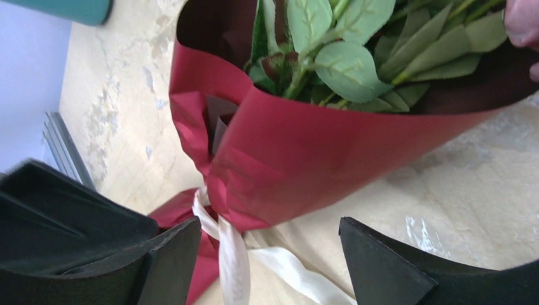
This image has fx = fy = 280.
Splitting the image down the middle and listing items per half, on which half's list, left or right, does the bouquet at <403, 63> appear?
=> Right
Turn this photo 90° to the right: does the cream ribbon at <278, 258> end up below or above the bouquet at <403, 63>?
=> Above
Treated as a south-up map, would the cream ribbon at <278, 258> lie to the north of the bouquet at <403, 63>?
=> Yes
To drag a selection box from the center of the bouquet at <403, 63> to the center of the cream ribbon at <278, 258> in top-origin pixel coordinates, would the y displacement be negative or positive?
=> Positive
Pulled directly away from the camera, would the cream ribbon at <278, 258> lead the way ahead of the bouquet at <403, 63>?
=> Yes
